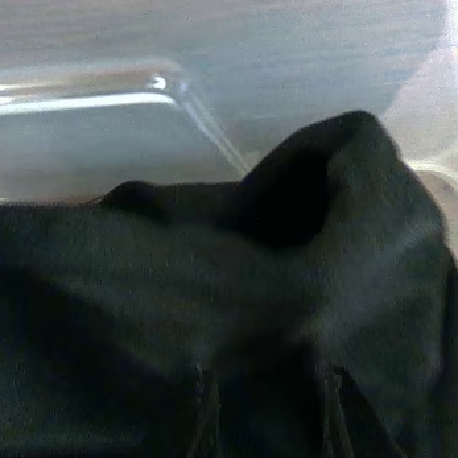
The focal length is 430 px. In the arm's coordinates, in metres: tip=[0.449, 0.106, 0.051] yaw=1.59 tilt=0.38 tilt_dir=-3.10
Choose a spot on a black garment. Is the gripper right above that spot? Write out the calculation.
Black garment: at (185, 329)
Going straight down, the gripper lands at: (254, 341)
Gap right in the picture ≈ -0.021 m
Gap up in the picture ≈ 0.003 m
Picture right, in the arm's axes = (cos(yaw), sin(yaw)) = (cos(1.59), sin(1.59)) = (-0.019, 1.000)
Picture up, in the arm's axes = (-sin(yaw), cos(yaw)) = (-1.000, -0.019)
Move = gap right × picture right + gap up × picture up = -0.021 × (-0.019, 1.000) + 0.003 × (-1.000, -0.019) = (-0.003, -0.021) m
Target = tip + move = (0.449, 0.106) + (-0.003, -0.021) = (0.446, 0.085) m
Distance to move = √((-0.003)² + (-0.021)²) = 0.021 m
Lined up (within 0.02 m)? 0.021 ≥ 0.02, so no
